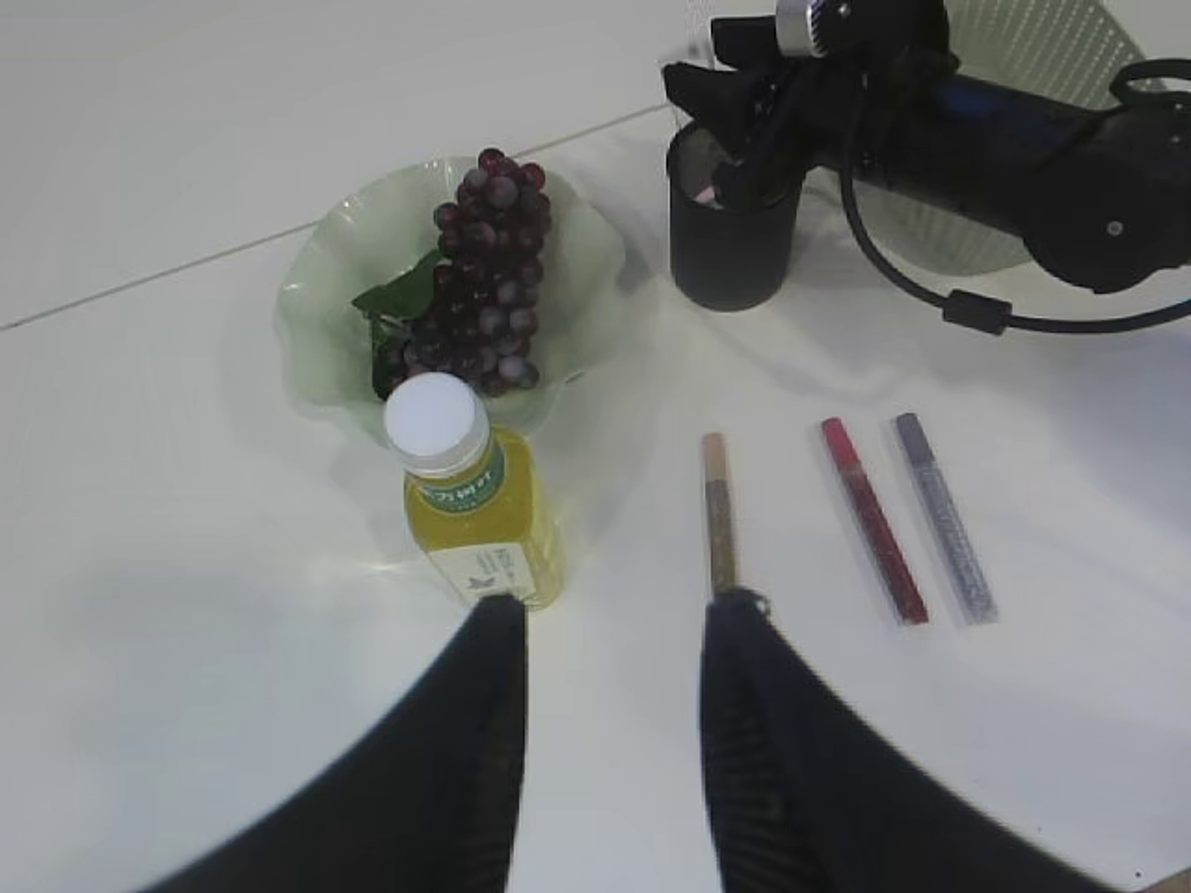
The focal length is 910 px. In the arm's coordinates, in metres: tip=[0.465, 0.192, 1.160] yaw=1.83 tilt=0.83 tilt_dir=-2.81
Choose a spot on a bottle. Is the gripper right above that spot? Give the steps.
Bottle: at (477, 510)
Where the gripper would land: (660, 820)
Error right in the image ~ -0.076 m
Error up in the image ~ 0.118 m
Image right, in the arm's axes = (cos(yaw), sin(yaw)) = (cos(1.83), sin(1.83)) = (-0.256, 0.967)
Image up, in the arm's axes = (-sin(yaw), cos(yaw)) = (-0.967, -0.256)
Move = error right * image right + error up * image up = -0.076 * (-0.256, 0.967) + 0.118 * (-0.967, -0.256) = (-0.095, -0.104) m
Goal = tip + move = (0.465, 0.192) + (-0.095, -0.104) = (0.370, 0.088) m
Length of the move = sqrt((-0.095)**2 + (-0.104)**2) = 0.141 m
Lined up (within 0.02 m)? 0.141 >= 0.02, so no
